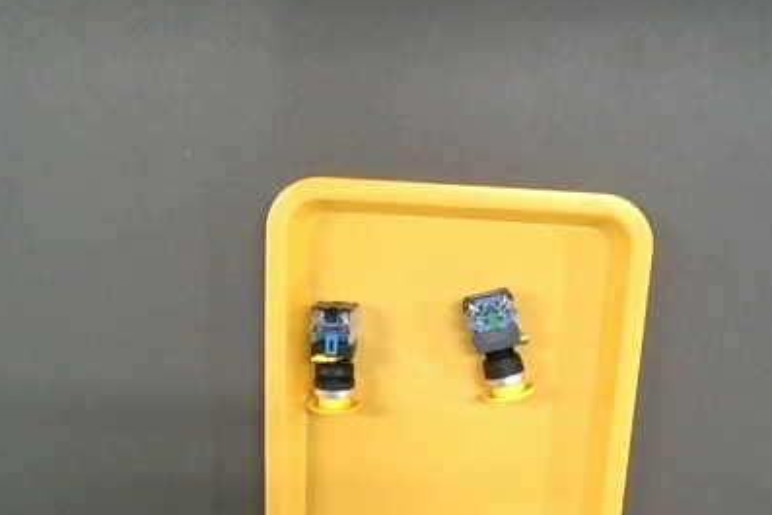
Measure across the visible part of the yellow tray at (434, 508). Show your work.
True span ~ 26.2 cm
Edges: (268, 395), (633, 415)
Span in pixels = sqrt((633 - 268)**2 + (415 - 395)**2) = 366 px
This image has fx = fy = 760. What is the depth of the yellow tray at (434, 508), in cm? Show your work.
Distance from the camera = focal length * true span / span in pixels = 760 * 26.2 / 366 = 54.4 cm
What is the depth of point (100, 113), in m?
0.527
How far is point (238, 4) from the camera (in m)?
0.508
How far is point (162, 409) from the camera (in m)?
0.575
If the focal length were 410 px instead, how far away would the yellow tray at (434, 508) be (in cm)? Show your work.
Distance from the camera = focal length * true span / span in pixels = 410 * 26.2 / 366 = 29.3 cm
